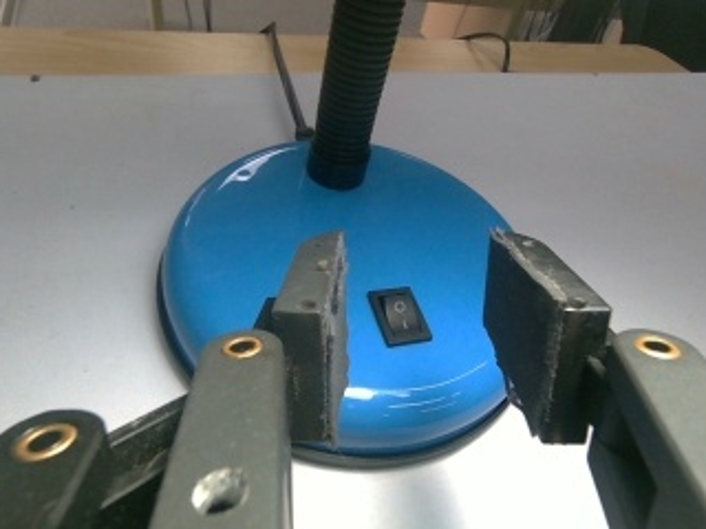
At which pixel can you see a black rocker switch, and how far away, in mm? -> (398, 318), 150 mm
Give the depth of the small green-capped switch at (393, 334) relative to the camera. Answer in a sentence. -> I'd need a view that shows the small green-capped switch, and this one doesn't.
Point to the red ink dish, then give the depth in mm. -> I can't spot any red ink dish.
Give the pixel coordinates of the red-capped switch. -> I'd need a view that shows the red-capped switch, and this one doesn't.
